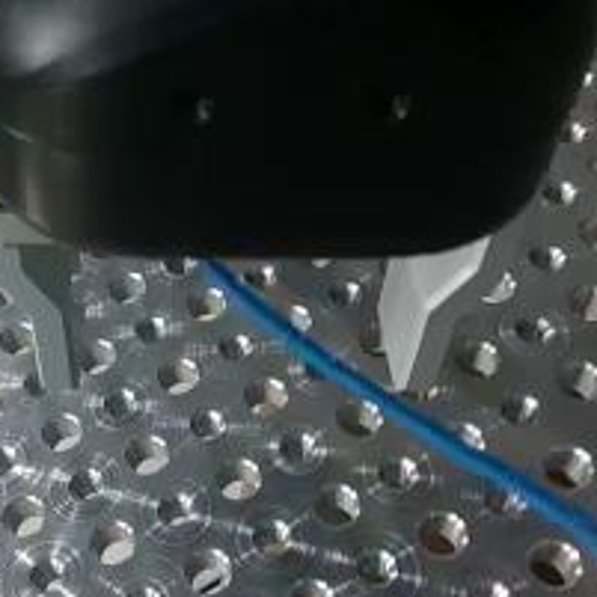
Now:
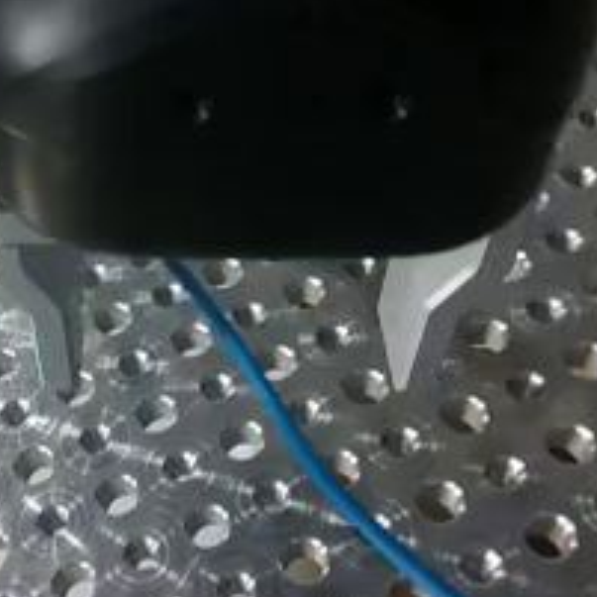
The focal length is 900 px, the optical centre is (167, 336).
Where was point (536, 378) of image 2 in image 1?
[530, 402]
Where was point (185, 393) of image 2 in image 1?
[176, 432]
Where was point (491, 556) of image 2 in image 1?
[498, 589]
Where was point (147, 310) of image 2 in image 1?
[129, 345]
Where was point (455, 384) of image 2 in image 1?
[450, 411]
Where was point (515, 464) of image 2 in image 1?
[514, 492]
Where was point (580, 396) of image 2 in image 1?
[574, 418]
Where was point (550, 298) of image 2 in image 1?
[538, 318]
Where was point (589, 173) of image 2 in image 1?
[566, 188]
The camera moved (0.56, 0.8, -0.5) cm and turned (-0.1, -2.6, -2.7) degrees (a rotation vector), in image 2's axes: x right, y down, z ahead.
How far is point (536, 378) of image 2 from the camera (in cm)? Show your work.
Match in image 1: (530, 402)
Lens distortion: small
Without the rotation = (530, 402) rotated by (0.1, 2.6, 2.7) degrees = (575, 420)
Disparity in y = 420 - 378 = 42 px
Pixels from centre = 420 - 336 = 84 px
Depth = (focal length * move down - pixels from centre * move ahead) / disparity = (900 * 0.8 - 84 * (-0.5)) / 42 = (720 - (-42)) / 42 = 762 / 42 = 18.1 cm
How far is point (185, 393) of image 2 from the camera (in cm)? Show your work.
Match in image 1: (176, 432)
Lens distortion: small
Without the rotation = (176, 432) rotated by (0.1, 2.6, 2.7) degrees = (212, 432)
Disparity in y = 432 - 393 = 39 px
Pixels from centre = 432 - 336 = 96 px
Depth = (focal length * move down - pixels from centre * move ahead) / disparity = (900 * 0.8 - 96 * (-0.5)) / 39 = (720 - (-48)) / 39 = 768 / 39 = 19.7 cm
